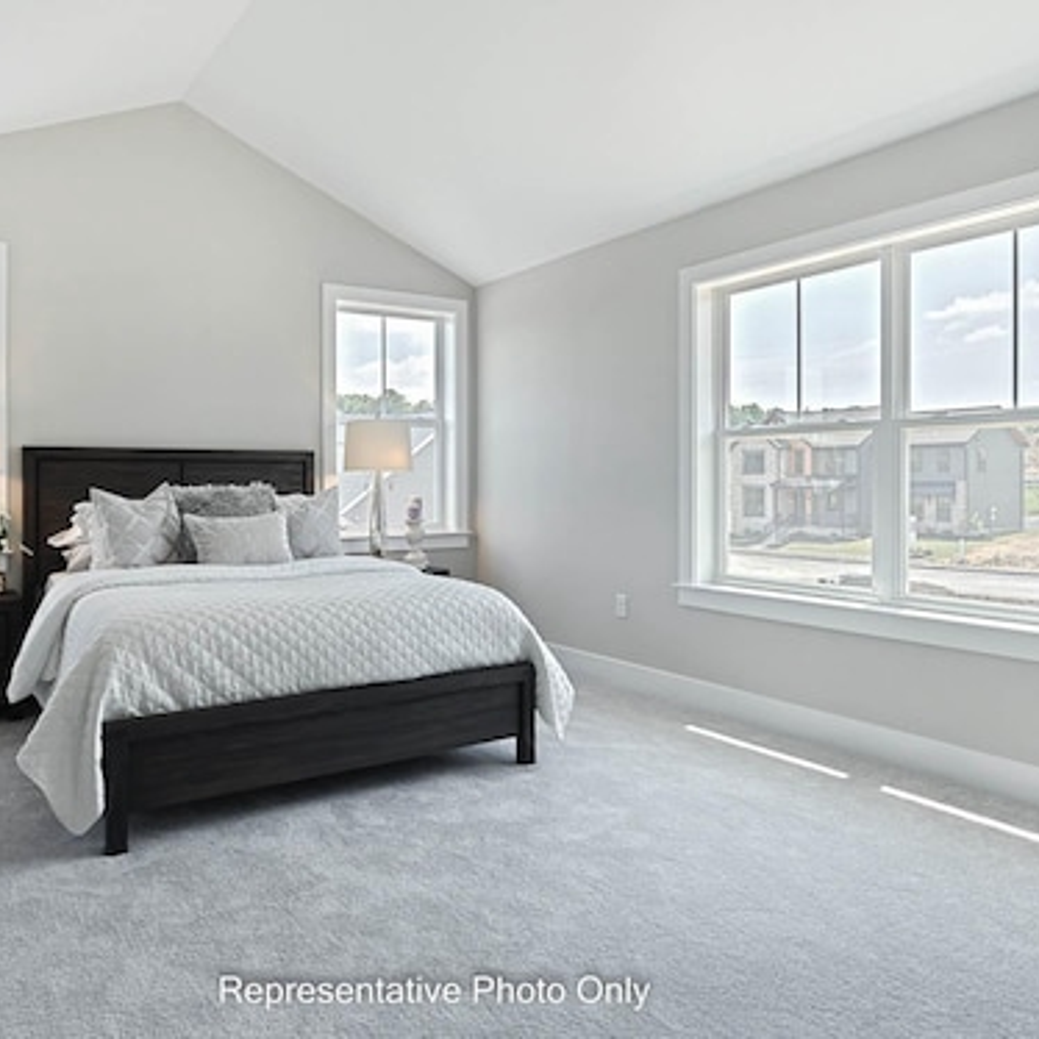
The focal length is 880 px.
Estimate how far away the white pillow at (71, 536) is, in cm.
428.1
